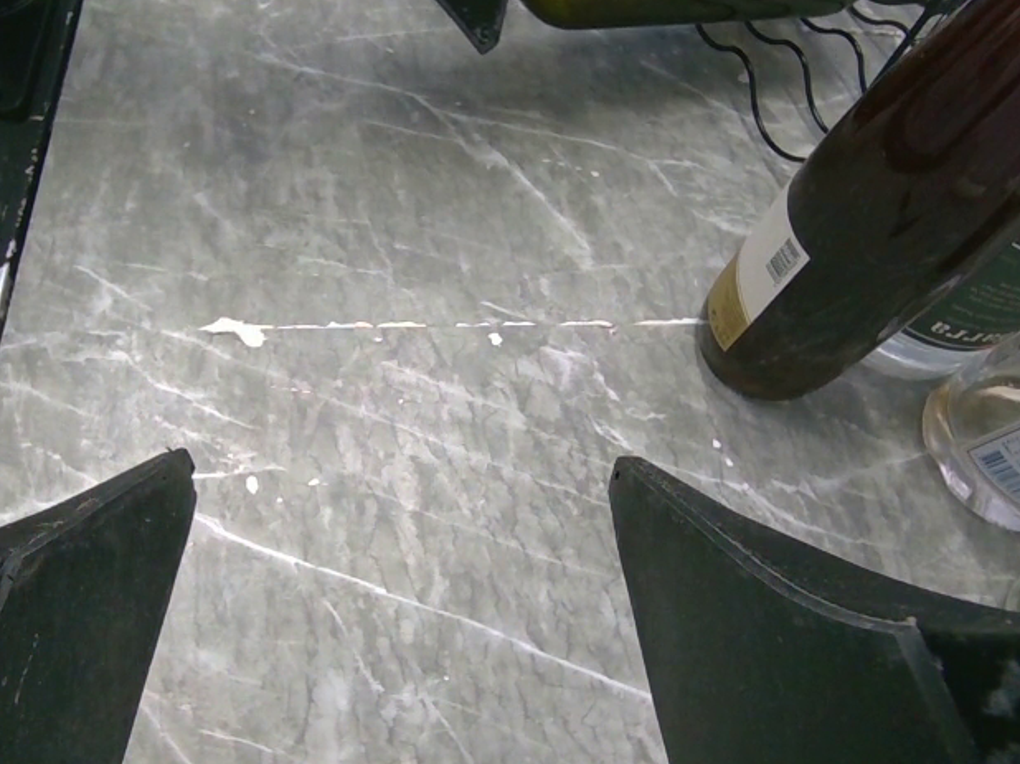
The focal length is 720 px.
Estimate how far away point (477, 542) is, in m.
0.331
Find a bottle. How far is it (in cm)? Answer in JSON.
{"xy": [959, 147], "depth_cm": 21.9}
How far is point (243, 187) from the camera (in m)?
0.410
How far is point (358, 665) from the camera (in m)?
0.307
